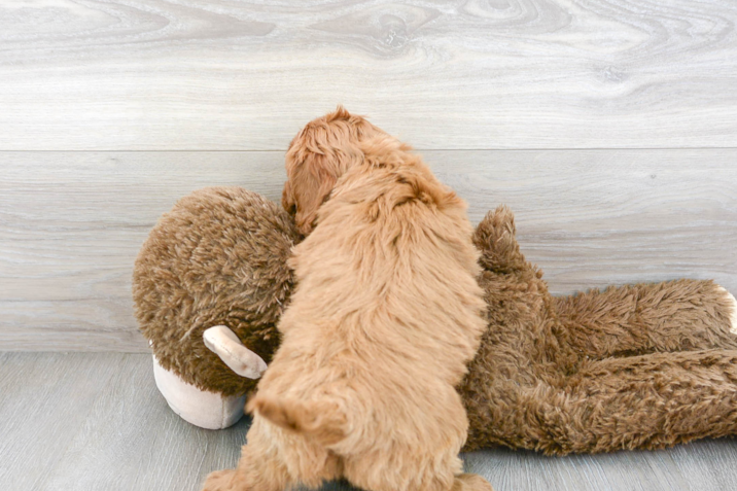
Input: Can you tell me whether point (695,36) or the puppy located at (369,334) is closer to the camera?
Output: the puppy located at (369,334)
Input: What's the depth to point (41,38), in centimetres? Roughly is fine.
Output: 80 cm, roughly.
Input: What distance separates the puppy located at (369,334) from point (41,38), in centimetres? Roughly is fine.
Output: Roughly 47 cm in a straight line.
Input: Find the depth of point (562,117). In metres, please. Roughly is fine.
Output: That's 0.82 m.
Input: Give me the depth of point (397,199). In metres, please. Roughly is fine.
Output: Close to 0.66 m.
